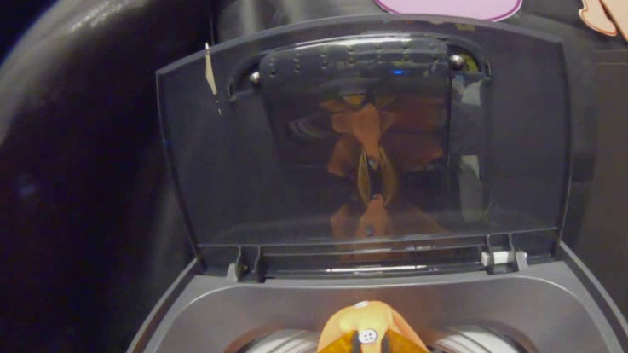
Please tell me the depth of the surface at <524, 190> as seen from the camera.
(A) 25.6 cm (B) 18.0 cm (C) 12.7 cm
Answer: (B) 18.0 cm
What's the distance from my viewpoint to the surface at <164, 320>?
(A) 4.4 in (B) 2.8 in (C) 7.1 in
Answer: (C) 7.1 in
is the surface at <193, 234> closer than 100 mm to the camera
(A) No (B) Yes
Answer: (A) No
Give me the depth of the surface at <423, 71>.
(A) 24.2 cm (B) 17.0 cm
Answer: (B) 17.0 cm
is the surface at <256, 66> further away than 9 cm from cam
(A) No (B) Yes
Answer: (B) Yes
